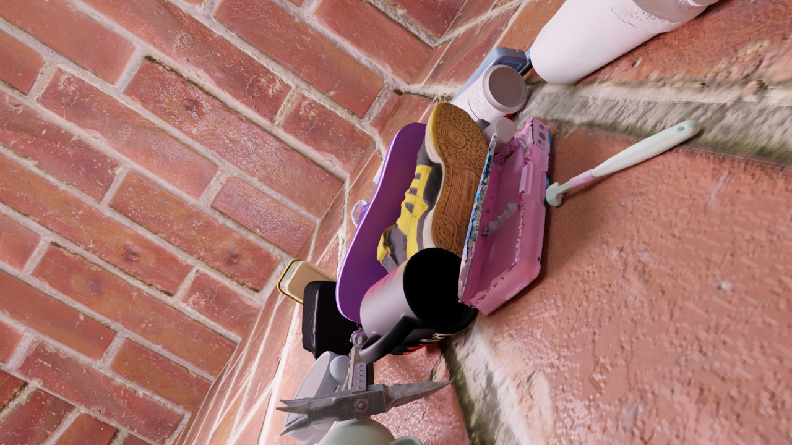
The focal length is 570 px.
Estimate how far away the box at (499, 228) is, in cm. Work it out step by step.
Edge pixels: (515, 132), (493, 311)
Physical size across the view ≈ 17.6 cm
Apparent size = √((515 − 493)² + (311 − 132)²) = 180 px
Distance = focal length × physical size ÷ apparent size = 570 × 17.6 ÷ 180 = 55.7 cm
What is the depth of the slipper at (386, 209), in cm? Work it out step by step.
Edge pixels: (422, 123), (345, 317)
Physical size across the view ≈ 27.6 cm
Apparent size = √((422 − 345)² + (317 − 123)²) = 209 px
Distance = focal length × physical size ÷ apparent size = 570 × 27.6 ÷ 209 = 75.3 cm
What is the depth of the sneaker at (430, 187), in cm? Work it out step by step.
Edge pixels: (456, 106), (388, 271)
Physical size across the view ≈ 21.4 cm
Apparent size = √((456 − 388)² + (271 − 106)²) = 178 px
Distance = focal length × physical size ÷ apparent size = 570 × 21.4 ÷ 178 = 68.5 cm
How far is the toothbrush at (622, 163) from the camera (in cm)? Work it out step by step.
Edge pixels: (546, 199), (698, 122)
Physical size across the view ≈ 13.3 cm
Apparent size = √((698 − 546)² + (199 − 122)²) = 170 px
Distance = focal length × physical size ÷ apparent size = 570 × 13.3 ÷ 170 = 44.6 cm
